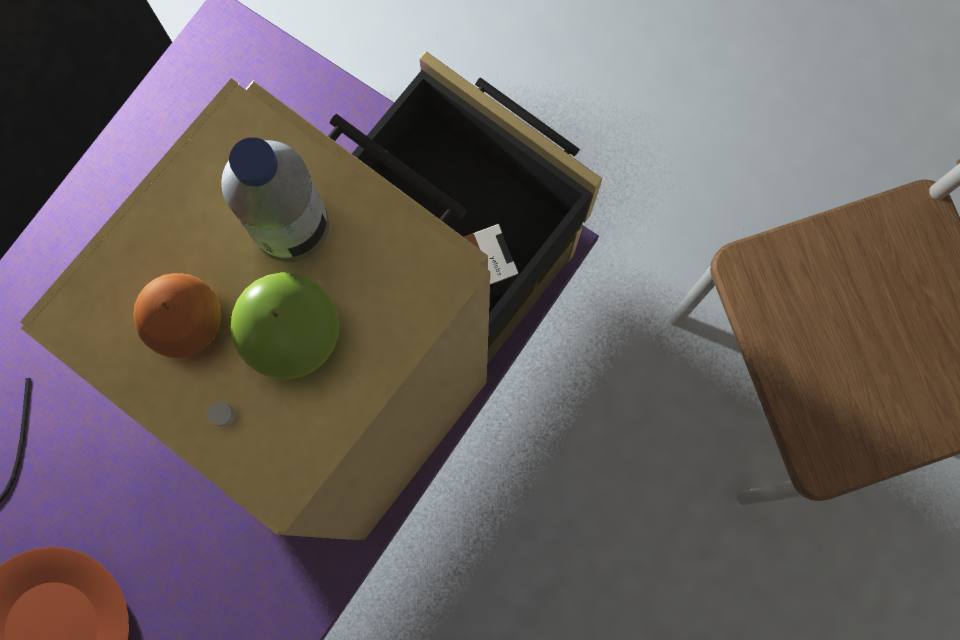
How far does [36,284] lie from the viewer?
1517 mm

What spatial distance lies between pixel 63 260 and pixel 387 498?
561mm

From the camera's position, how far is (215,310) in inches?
33.41

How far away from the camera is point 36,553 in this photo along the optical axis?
4.690 ft

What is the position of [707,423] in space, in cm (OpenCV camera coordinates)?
(45.4, 20.6, 226.4)

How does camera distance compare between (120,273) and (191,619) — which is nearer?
(120,273)

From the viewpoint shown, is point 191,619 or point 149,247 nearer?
point 149,247

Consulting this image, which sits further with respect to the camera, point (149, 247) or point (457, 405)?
point (457, 405)

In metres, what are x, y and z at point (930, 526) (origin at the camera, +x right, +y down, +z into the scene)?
(0.883, 0.405, 2.223)

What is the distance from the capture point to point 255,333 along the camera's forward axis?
0.813 meters

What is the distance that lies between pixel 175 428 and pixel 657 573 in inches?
59.55

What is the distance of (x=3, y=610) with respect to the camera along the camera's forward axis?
4.683ft

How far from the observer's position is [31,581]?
1434 millimetres

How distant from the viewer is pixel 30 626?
142.6 cm

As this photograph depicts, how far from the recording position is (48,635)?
1.424 metres

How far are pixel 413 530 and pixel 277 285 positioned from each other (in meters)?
1.467

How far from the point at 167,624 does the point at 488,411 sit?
0.955m
